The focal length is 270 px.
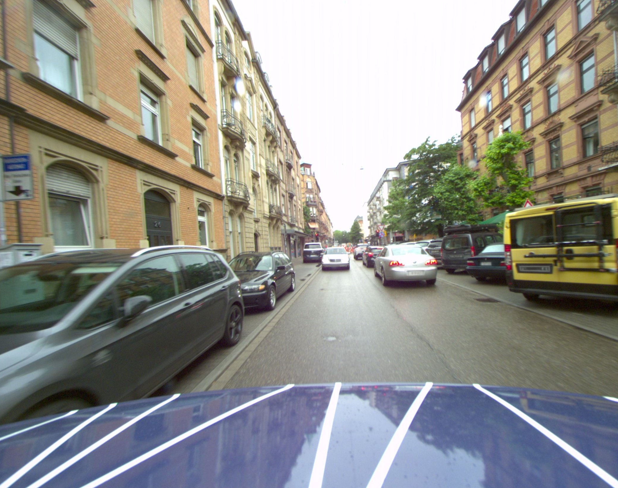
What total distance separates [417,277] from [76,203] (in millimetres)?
9152

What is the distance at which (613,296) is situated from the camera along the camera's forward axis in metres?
4.02

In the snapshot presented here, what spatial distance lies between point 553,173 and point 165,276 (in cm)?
2232

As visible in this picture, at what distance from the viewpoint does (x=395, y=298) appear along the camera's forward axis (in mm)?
7831

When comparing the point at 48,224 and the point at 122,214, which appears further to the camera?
the point at 122,214

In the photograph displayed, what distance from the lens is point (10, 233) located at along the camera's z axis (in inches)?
207

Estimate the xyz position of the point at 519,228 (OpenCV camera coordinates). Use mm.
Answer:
(4542, -326, 5336)

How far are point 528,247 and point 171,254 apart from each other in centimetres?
1084

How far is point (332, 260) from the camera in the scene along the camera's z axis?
1643 cm

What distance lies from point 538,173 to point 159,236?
23020mm

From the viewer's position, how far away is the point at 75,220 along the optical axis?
7110mm

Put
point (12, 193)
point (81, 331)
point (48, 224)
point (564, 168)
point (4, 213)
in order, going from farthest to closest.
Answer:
point (564, 168)
point (48, 224)
point (4, 213)
point (12, 193)
point (81, 331)

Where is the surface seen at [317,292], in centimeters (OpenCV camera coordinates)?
(35, 175, 970)

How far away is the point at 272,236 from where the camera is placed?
23.4m

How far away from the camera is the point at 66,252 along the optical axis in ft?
23.0

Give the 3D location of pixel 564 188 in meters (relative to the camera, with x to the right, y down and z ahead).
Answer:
(16.03, -3.48, 15.23)

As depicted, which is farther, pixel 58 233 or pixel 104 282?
pixel 58 233

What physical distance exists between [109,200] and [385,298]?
7887 millimetres

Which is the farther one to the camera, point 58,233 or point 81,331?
point 58,233

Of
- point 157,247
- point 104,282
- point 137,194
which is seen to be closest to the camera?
point 104,282

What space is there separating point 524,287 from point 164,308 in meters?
6.60

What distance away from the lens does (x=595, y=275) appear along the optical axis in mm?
4246

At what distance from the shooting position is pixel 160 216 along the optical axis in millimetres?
10130
